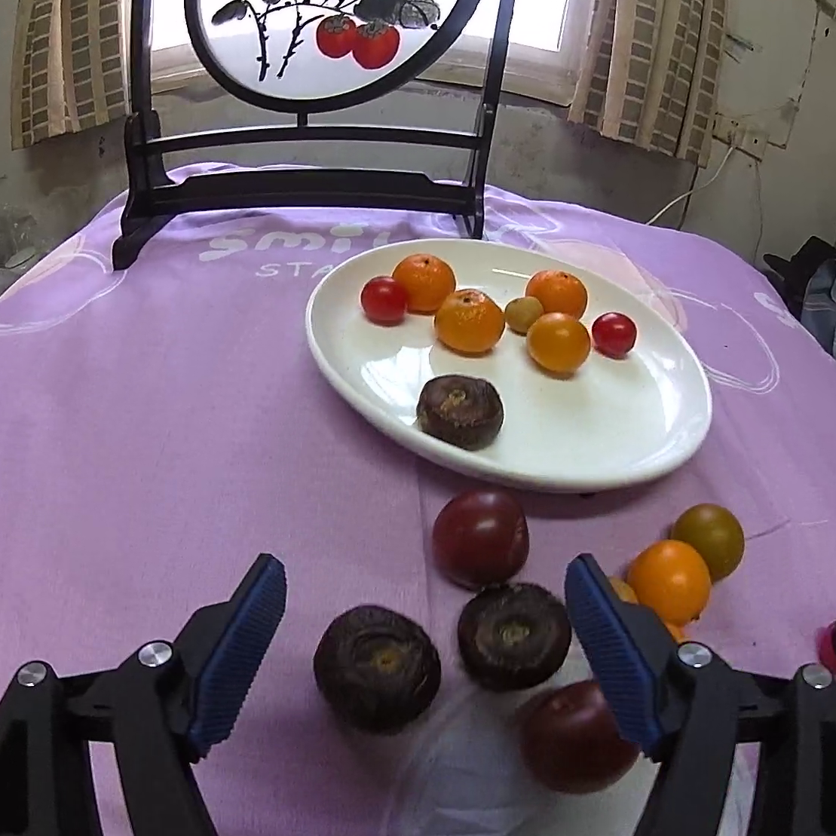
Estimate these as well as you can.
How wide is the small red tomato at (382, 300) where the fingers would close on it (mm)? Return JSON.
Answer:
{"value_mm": 30}
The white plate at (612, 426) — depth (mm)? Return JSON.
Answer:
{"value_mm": 257}
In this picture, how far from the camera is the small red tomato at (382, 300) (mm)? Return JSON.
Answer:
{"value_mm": 283}
